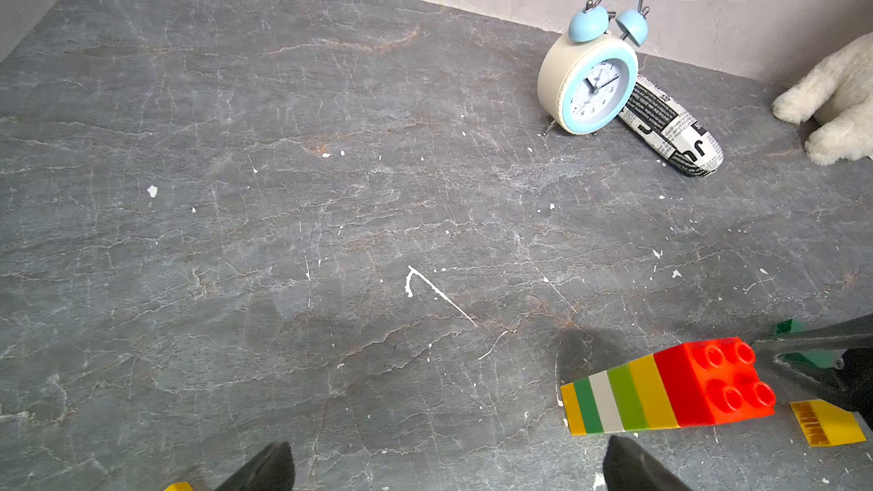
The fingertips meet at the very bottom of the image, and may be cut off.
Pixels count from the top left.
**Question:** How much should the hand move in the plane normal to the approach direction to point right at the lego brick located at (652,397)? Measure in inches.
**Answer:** In the tool frame, pointing the fingers straight at the lego brick located at (652,397) calls for a shift of 3.9 in right and 1.3 in down.

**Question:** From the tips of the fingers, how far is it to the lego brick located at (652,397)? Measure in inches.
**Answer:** The lego brick located at (652,397) sits 4.7 in from the gripper's fingertips.

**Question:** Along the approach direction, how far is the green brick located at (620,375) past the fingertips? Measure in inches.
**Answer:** Only counting the approach direction, the green brick located at (620,375) is forward of the fingertip plane by 3.0 in.

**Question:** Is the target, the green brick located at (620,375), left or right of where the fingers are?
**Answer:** The green brick located at (620,375) lies to the gripper's right.

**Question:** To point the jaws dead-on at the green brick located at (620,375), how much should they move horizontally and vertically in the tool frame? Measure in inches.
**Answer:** In the gripper's frame, pointing the fingers straight at the green brick located at (620,375) calls for a shift of 3.7 in right and 1.5 in down.

